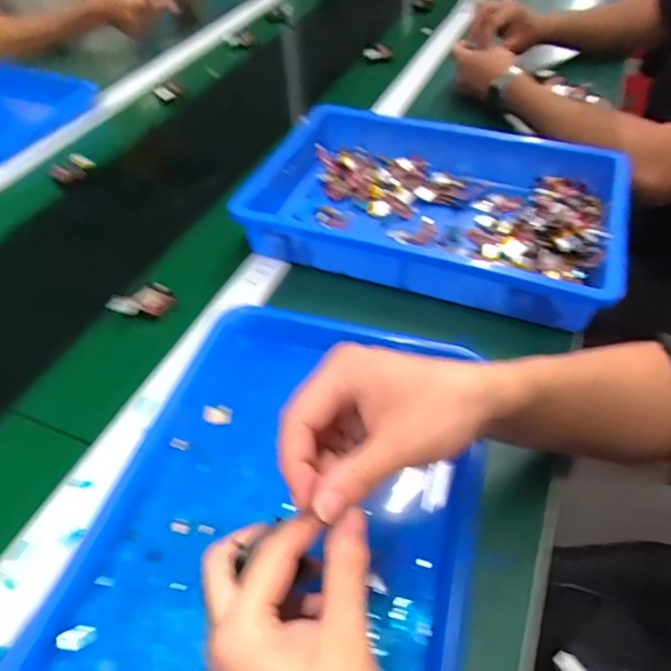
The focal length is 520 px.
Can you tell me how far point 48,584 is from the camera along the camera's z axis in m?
0.350

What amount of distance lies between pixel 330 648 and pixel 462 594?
0.150 meters

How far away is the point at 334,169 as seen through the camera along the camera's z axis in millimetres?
636

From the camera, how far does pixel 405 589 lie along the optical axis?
0.337 m

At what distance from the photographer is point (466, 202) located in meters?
0.604

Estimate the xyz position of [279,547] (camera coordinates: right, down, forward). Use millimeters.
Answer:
(-27, 102, 252)

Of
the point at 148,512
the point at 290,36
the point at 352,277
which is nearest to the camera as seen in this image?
the point at 148,512

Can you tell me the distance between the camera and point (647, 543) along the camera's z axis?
58.1 cm

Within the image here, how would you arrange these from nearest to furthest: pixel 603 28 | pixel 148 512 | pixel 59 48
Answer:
pixel 148 512 → pixel 603 28 → pixel 59 48

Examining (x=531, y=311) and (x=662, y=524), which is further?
(x=662, y=524)

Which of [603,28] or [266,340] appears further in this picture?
[603,28]

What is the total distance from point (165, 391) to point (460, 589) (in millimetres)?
279

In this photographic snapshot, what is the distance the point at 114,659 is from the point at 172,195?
1.192 m

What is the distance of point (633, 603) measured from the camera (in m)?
0.407

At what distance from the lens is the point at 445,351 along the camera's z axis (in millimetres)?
448

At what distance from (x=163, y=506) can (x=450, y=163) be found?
50.0 cm

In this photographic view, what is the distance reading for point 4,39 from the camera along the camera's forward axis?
944mm

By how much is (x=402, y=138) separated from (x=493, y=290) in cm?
26.9

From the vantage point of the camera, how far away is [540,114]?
27.40 inches

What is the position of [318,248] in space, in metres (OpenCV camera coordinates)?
(-0.017, -0.087, 0.517)

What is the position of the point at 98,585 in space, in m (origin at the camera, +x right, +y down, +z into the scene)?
(-0.155, 0.164, 0.341)

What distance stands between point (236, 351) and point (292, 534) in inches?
9.28
